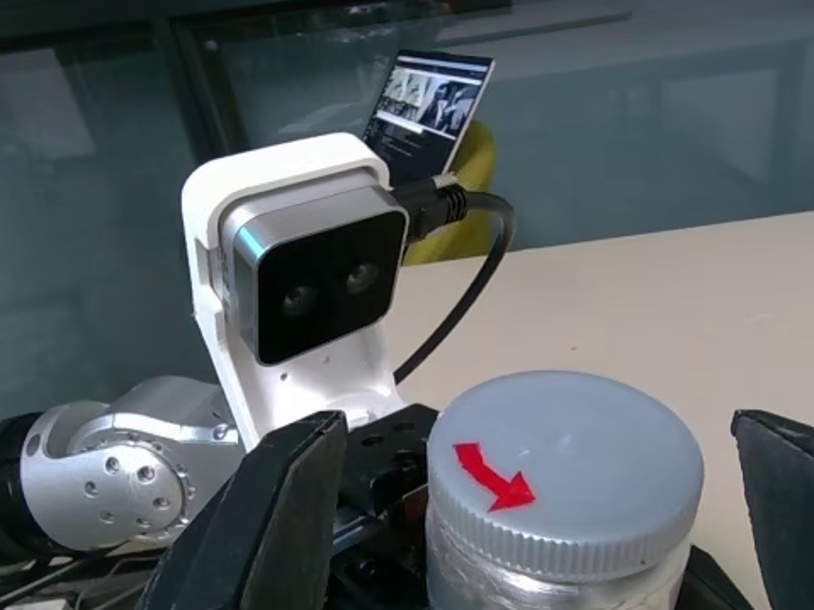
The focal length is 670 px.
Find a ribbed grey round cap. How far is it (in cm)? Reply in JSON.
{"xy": [566, 476], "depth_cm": 12.4}
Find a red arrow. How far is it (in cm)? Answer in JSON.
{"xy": [514, 493], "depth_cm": 12.0}
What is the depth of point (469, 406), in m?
0.143
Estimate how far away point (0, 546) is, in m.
0.228
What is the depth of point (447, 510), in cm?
12.3
